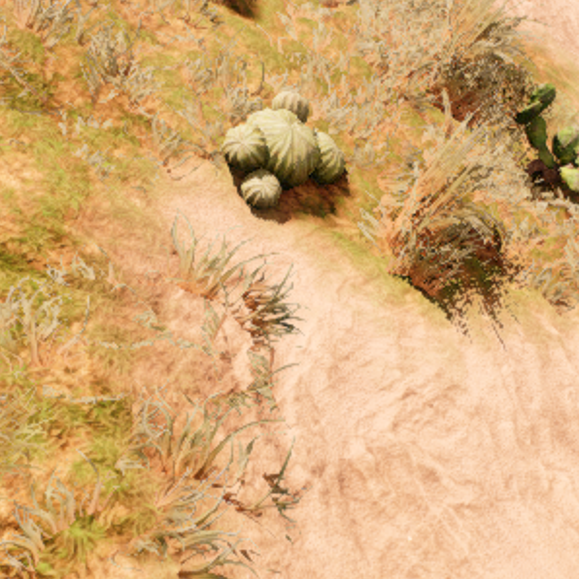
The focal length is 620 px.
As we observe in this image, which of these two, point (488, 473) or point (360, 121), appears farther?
point (360, 121)

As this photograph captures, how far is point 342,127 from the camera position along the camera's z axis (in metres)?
2.58

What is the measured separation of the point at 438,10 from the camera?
3.68 meters

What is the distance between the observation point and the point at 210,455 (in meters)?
1.47

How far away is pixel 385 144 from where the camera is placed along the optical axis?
8.72ft

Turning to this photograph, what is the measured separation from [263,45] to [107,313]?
1.59 meters

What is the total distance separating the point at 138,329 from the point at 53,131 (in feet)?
2.41

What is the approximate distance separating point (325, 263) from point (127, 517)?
1.10 m

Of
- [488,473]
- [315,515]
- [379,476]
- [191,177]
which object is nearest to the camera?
[315,515]

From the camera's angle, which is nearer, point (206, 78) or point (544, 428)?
point (544, 428)

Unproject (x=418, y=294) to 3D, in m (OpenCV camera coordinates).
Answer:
(0.47, 0.03, 2.27)

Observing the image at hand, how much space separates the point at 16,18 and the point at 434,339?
1.81 metres

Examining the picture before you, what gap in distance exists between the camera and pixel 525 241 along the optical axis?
8.99 ft

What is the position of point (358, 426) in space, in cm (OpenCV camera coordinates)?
(21, 42, 183)

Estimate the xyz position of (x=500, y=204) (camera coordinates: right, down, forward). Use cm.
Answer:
(96, -37, 289)

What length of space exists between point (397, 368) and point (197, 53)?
1.47 meters

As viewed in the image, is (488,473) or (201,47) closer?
(488,473)

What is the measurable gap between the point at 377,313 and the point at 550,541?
2.95 ft

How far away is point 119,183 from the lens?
6.48 feet

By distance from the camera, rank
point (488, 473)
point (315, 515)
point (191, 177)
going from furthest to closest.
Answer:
point (191, 177) > point (488, 473) > point (315, 515)

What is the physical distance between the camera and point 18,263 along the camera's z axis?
5.40ft

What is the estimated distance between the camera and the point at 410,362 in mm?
2053

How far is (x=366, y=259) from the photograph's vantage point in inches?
88.4
